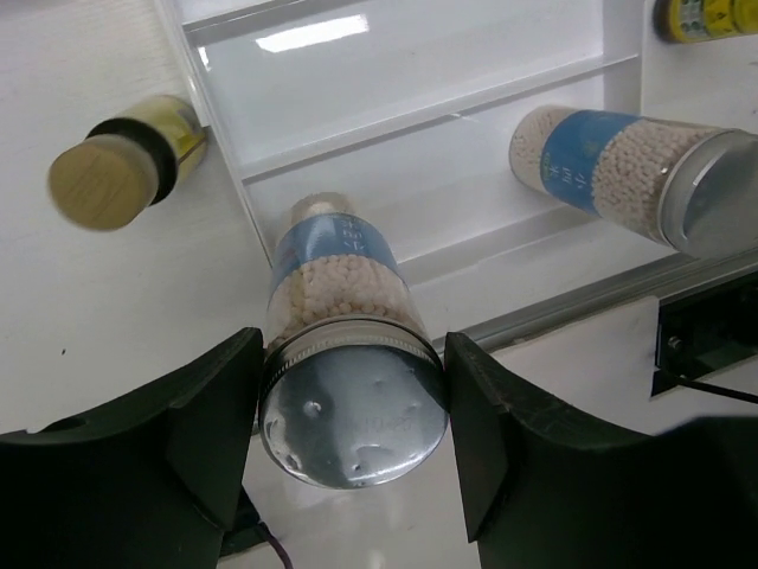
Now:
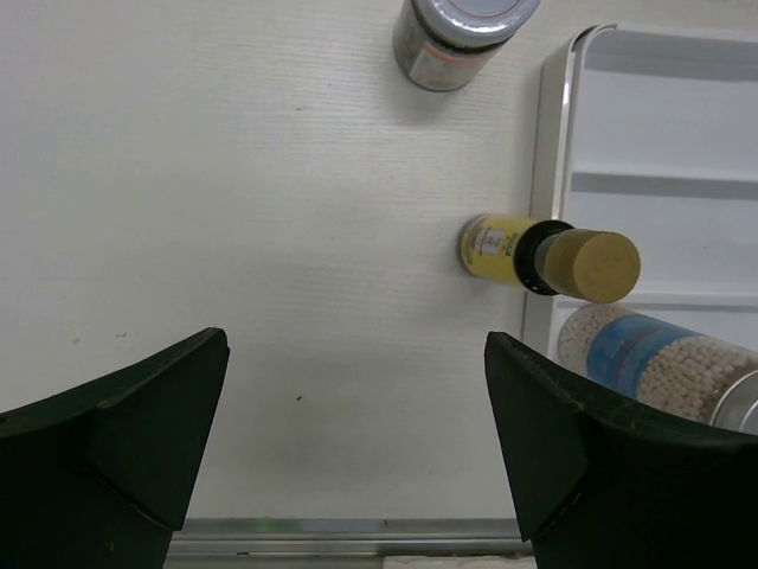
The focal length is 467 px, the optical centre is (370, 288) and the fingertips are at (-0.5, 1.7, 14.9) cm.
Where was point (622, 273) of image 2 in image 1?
[109, 202]
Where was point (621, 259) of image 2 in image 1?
[95, 188]
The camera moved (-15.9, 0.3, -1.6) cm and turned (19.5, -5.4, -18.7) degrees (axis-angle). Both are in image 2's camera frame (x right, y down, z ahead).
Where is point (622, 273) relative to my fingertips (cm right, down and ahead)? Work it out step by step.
Match in image 1: (109, 202)
Lens distortion: small
With the camera's turn undone = (109, 202) rotated by (-19.5, 5.4, 18.7) degrees = (183, 293)
Shift in x = 183 - 622 = -439 px
Pixels from centre = 183 - 370 = -187 px
Depth = (focal length × move right - pixels from centre × move ahead) / shift = (467 × (-15.9) - (-187) × (-1.6)) / (-439) = (-7425.3 - 299.2) / (-439) = -7724.5 / (-439) = 17.6 cm
Right of the camera = (x - centre x) × depth / focal length = (622 - 370) × 17.6 / 467 = 9.5 cm
Down from the camera = (y - centre y) × depth / focal length = (273 - 288) × 17.6 / 467 = -0.6 cm
From the fingertips = (right, down, depth) - fingertips = (9.5, -0.6, 17.6) - (-0.5, 1.7, 14.9) = (10.0, -2.3, 2.7) cm
Would the fingertips close on that exact spot? no
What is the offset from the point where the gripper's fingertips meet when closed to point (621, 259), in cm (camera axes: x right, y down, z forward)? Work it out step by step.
Match in image 1: (95, 188)
Lens distortion: small
With the camera's turn undone = (95, 188) rotated by (-19.5, 5.4, 18.7) degrees = (178, 278)
Shift in x = 178 - 621 = -443 px
Pixels from centre = 178 - 370 = -192 px
Depth = (focal length × move right - pixels from centre × move ahead) / shift = (467 × (-15.9) - (-192) × (-1.6)) / (-443) = (-7425.3 - 307.2) / (-443) = -7732.5 / (-443) = 17.5 cm
Right of the camera = (x - centre x) × depth / focal length = (621 - 370) × 17.5 / 467 = 9.4 cm
Down from the camera = (y - centre y) × depth / focal length = (259 - 288) × 17.5 / 467 = -1.1 cm
From the fingertips = (right, down, depth) - fingertips = (9.4, -1.1, 17.5) - (-0.5, 1.7, 14.9) = (9.9, -2.8, 2.6) cm
Would the fingertips close on that exact spot? no
